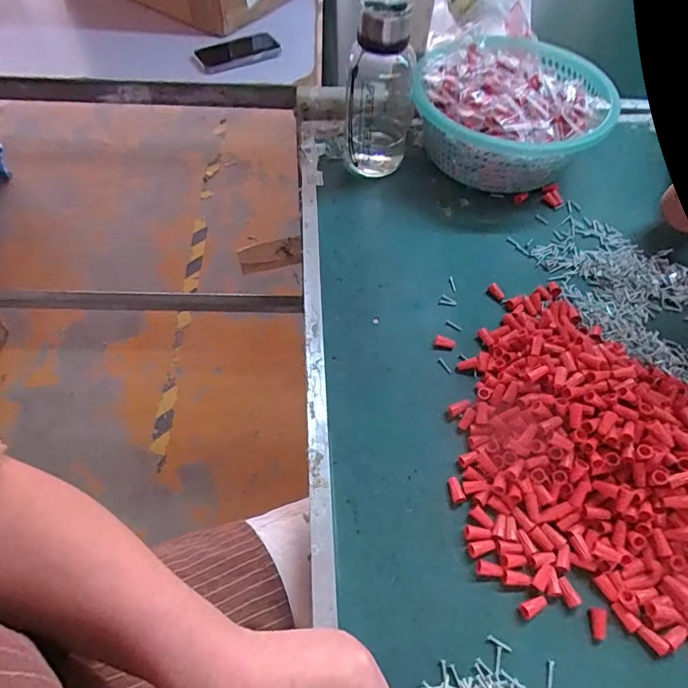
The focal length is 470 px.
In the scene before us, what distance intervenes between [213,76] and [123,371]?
33.35 inches

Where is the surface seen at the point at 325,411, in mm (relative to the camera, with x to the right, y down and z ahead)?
(-20, 71, 493)

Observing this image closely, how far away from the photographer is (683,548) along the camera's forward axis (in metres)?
0.41

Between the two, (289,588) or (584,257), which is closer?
(289,588)

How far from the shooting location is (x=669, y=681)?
1.204 feet

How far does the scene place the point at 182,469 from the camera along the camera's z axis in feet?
3.92

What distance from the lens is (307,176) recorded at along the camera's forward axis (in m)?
0.69

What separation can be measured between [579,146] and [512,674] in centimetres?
59.5

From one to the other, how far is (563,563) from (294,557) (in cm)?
23.9

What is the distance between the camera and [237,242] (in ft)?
5.35

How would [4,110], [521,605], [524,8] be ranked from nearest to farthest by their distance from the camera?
[521,605]
[524,8]
[4,110]

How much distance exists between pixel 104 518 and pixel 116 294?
115.5cm

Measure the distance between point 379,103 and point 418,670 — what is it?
726 millimetres

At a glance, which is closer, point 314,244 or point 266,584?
point 266,584

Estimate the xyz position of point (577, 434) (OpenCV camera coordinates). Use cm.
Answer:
(21.9, 8.5, 43.6)

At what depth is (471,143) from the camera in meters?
0.61

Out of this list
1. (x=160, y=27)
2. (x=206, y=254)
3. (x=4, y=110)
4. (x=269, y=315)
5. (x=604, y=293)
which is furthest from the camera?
(x=4, y=110)

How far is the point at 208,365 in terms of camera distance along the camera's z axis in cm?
135.8

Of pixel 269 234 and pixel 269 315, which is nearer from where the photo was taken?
pixel 269 315

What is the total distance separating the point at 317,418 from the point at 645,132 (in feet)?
2.42

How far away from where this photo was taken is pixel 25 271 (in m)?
1.53

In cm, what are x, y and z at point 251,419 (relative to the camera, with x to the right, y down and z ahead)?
(-26.1, 21.2, 130.7)

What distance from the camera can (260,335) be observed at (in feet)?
4.46
